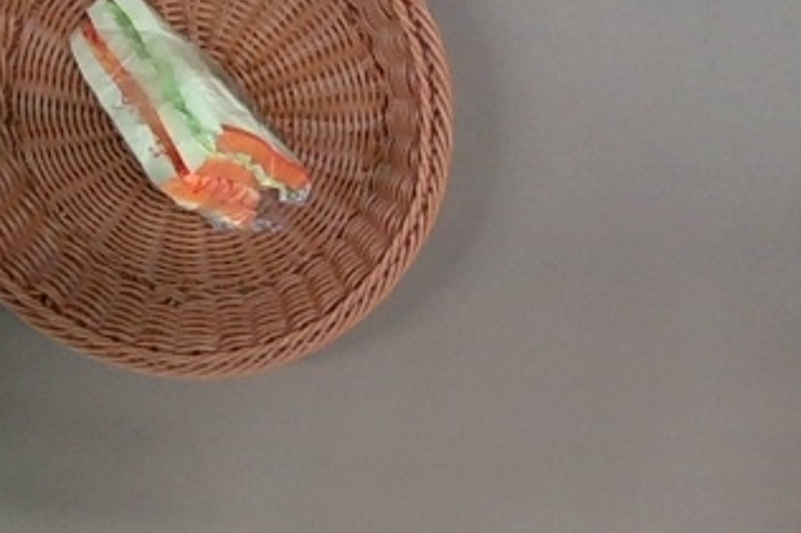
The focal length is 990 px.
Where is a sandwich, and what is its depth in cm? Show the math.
Position in the image: (191, 107)
Endpoints: (138, 156), (222, 79)
Span in pixels = sqrt((222 - 138)^2 + (156 - 79)^2) = 114 px
True span: about 5.6 cm
Distance from the camera = focal length * true span / span in pixels = 990 * 5.6 / 114 = 48.6 cm
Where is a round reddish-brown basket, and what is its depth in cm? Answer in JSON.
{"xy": [8, 224], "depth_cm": 56.1}
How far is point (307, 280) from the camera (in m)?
0.58
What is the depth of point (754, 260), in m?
0.61
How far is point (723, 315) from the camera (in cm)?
61.8
